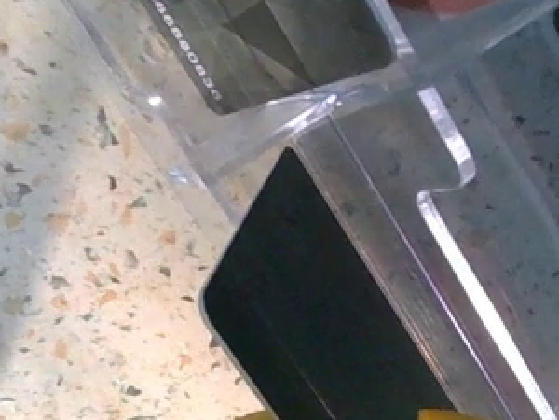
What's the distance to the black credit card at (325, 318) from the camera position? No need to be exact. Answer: 10 centimeters.
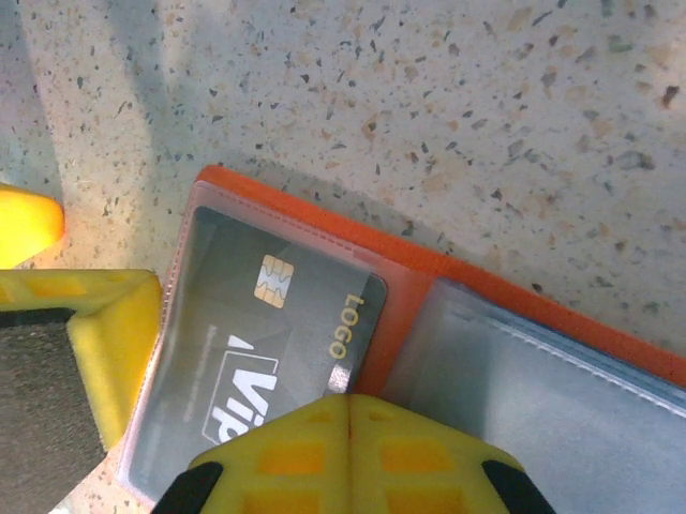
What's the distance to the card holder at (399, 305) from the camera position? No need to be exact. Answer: 9 centimeters.
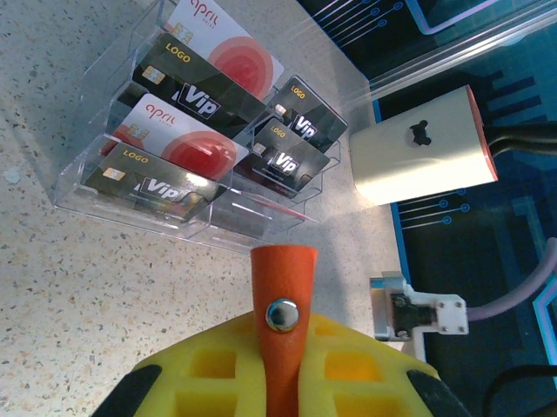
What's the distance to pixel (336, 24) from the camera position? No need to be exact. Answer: 67 centimeters.
